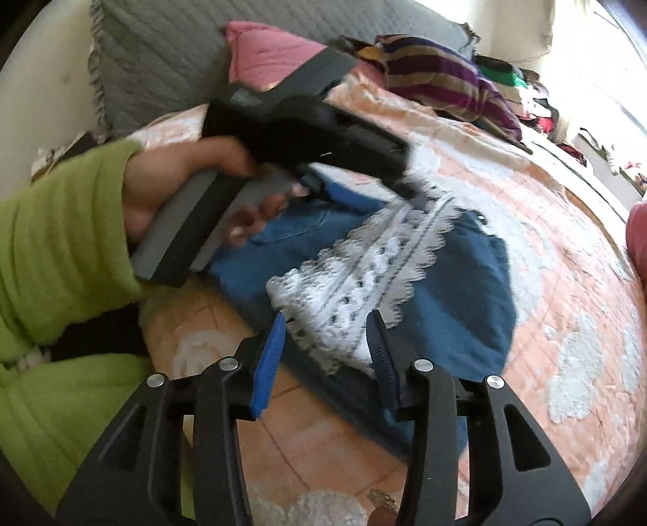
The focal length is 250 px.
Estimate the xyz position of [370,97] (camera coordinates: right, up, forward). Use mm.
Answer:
(124, 419, 545)

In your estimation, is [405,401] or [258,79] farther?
[258,79]

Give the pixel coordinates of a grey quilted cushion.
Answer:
[182,53]

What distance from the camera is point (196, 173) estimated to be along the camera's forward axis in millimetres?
121

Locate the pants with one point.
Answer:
[464, 283]

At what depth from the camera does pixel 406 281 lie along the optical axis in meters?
0.17

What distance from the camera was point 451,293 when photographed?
164 millimetres

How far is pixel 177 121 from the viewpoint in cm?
44.1

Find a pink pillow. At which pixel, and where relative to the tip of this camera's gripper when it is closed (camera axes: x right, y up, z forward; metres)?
(271, 53), offset (-0.144, 0.602, 0.373)

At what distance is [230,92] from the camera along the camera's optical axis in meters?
0.11

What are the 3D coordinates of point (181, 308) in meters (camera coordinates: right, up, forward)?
(-0.112, -0.040, 0.172)

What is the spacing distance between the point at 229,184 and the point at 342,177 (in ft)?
0.71

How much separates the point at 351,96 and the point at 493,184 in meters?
0.42

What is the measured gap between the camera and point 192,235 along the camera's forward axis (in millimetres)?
127

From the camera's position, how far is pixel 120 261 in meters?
0.10

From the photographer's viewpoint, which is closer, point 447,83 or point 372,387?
point 372,387

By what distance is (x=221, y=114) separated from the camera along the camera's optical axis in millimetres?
110

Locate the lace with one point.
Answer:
[356, 263]

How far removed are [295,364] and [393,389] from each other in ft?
0.29

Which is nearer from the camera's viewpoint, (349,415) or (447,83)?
(349,415)

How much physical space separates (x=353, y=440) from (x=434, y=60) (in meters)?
0.86
